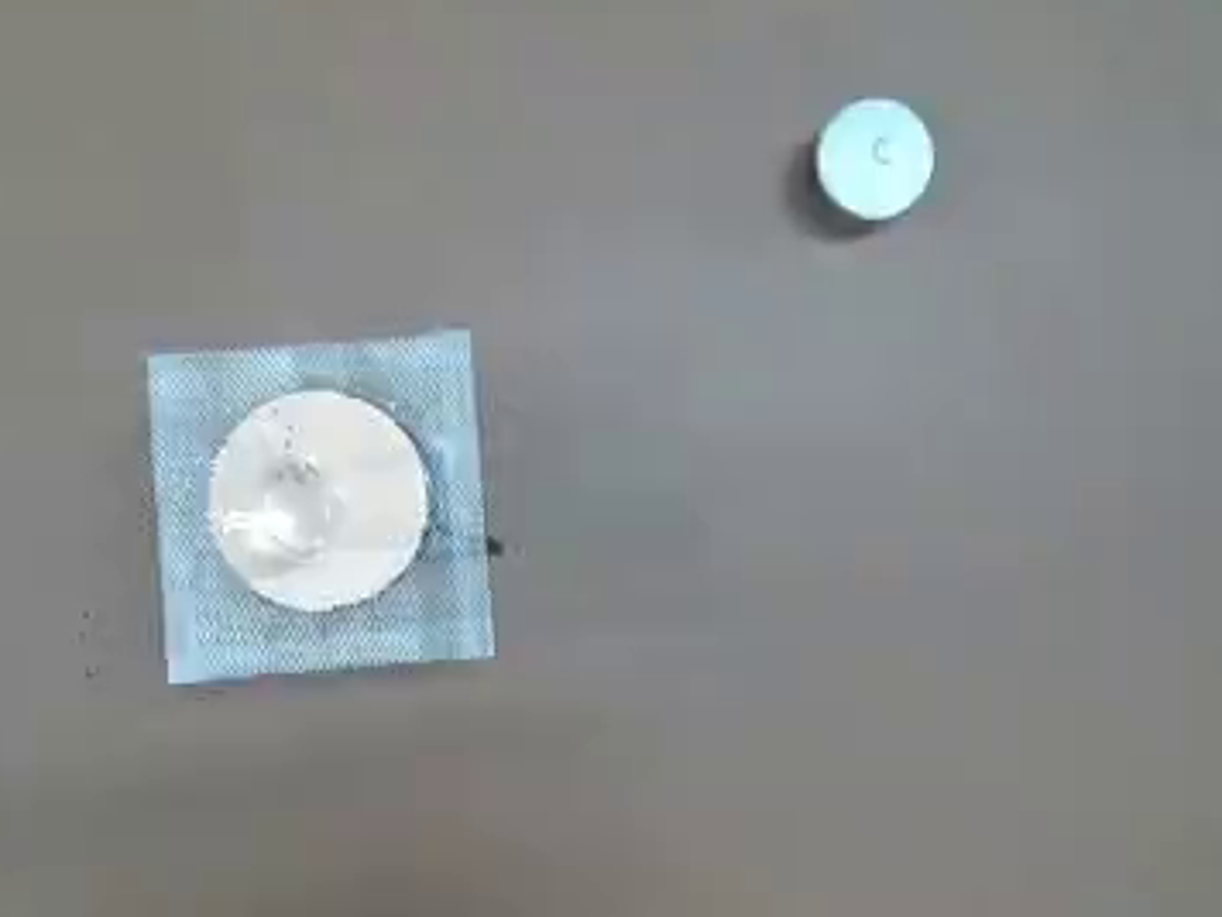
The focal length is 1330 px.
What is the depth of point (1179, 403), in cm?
62.6
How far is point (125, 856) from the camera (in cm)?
64.6
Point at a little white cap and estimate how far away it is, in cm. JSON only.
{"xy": [873, 152], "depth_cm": 58.9}
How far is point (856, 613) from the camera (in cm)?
63.4
